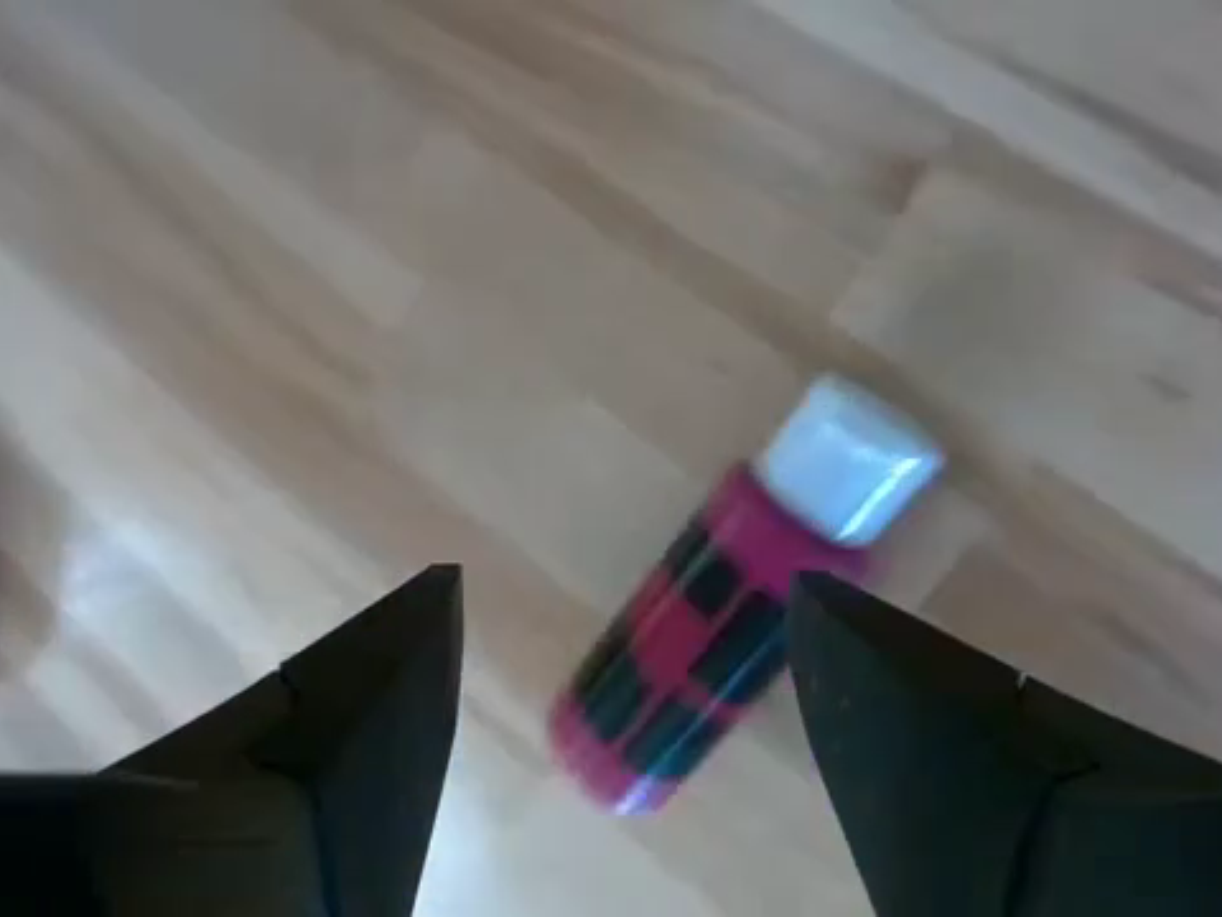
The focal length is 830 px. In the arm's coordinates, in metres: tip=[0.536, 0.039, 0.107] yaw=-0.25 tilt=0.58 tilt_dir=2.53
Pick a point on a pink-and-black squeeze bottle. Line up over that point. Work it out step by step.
Pink-and-black squeeze bottle: pixel (686, 658)
Going straight down, the gripper lands at: (773, 530)
Gap right in the picture ~ -0.016 m
Gap up in the picture ~ -0.028 m
Picture right, in the arm's axes = (cos(yaw), sin(yaw)) = (cos(-0.25), sin(-0.25)) = (0.969, -0.247)
Picture up, in the arm's axes = (-sin(yaw), cos(yaw)) = (0.247, 0.969)
Move = gap right * picture right + gap up * picture up = -0.016 * (0.969, -0.247) + (-0.028) * (0.247, 0.969) = (-0.022, -0.023) m
Goal = tip + move = (0.536, 0.039) + (-0.022, -0.023) = (0.514, 0.016) m
Length of the move = sqrt((-0.022)**2 + (-0.023)**2) = 0.032 m
Lined up before moving (within 0.02 m)? 0.032 >= 0.02, so no
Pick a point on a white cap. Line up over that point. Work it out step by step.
White cap: pixel (851, 459)
Going straight down, the gripper lands at: (773, 530)
Gap right in the picture ~ 0.014 m
Gap up in the picture ~ 0.014 m
Picture right, in the arm's axes = (cos(yaw), sin(yaw)) = (cos(-0.25), sin(-0.25)) = (0.969, -0.247)
Picture up, in the arm's axes = (-sin(yaw), cos(yaw)) = (0.247, 0.969)
Move = gap right * picture right + gap up * picture up = 0.014 * (0.969, -0.247) + 0.014 * (0.247, 0.969) = (0.017, 0.010) m
Goal = tip + move = (0.536, 0.039) + (0.017, 0.010) = (0.553, 0.049) m
Length of the move = sqrt(0.017**2 + 0.010**2) = 0.01972 m
Lined up before moving (within 0.02 m)? 0.01972 < 0.02, so yes
